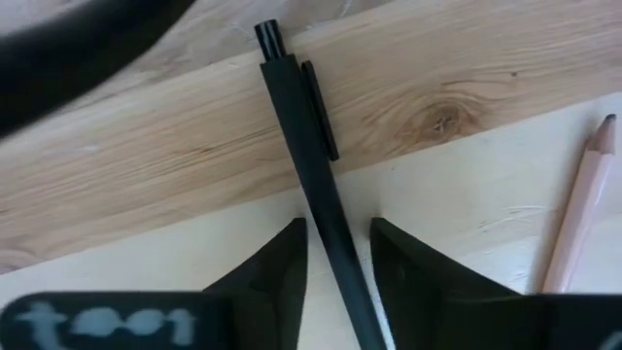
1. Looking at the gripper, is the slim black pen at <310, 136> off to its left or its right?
Left.
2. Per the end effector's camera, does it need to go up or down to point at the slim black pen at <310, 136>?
Up.
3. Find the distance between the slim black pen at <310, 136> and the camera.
0.084 meters.
